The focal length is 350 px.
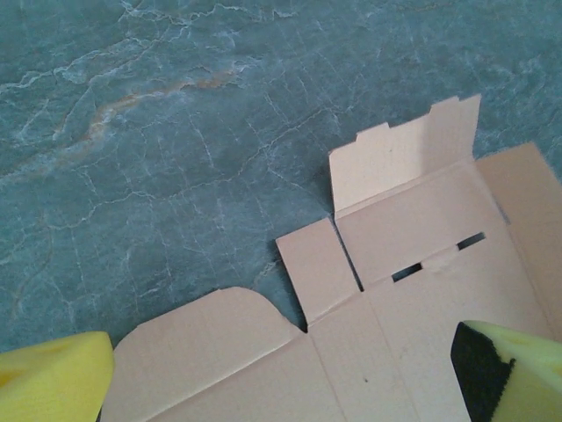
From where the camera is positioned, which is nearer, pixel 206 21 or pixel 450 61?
pixel 206 21

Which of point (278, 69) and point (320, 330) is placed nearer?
point (320, 330)

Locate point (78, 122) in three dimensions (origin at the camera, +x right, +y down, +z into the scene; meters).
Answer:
(-0.093, -0.042, 0.161)

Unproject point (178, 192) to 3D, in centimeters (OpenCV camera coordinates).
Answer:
(-4.8, -0.9, 16.9)

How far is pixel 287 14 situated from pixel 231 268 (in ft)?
0.510

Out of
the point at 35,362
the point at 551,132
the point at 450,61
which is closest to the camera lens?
the point at 35,362

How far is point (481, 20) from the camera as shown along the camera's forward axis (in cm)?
26.3

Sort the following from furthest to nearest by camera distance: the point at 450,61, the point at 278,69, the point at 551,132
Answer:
the point at 551,132 > the point at 450,61 > the point at 278,69

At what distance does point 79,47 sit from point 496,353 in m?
0.204

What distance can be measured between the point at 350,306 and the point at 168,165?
120 millimetres

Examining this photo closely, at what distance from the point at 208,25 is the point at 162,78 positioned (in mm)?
43

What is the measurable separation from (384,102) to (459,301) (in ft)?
0.427

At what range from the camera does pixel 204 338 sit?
6.34 inches

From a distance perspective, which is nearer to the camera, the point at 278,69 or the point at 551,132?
the point at 278,69

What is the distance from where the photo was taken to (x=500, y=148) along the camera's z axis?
244 millimetres

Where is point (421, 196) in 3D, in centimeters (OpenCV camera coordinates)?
(8.8, -0.9, 21.0)

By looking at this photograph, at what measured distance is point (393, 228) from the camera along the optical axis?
203 mm

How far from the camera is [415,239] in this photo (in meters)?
0.204

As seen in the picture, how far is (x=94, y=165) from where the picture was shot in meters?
0.160

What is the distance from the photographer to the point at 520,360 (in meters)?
0.067

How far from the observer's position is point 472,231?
0.211 meters

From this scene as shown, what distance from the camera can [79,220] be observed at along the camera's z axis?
0.154 m

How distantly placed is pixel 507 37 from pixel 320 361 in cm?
28.3
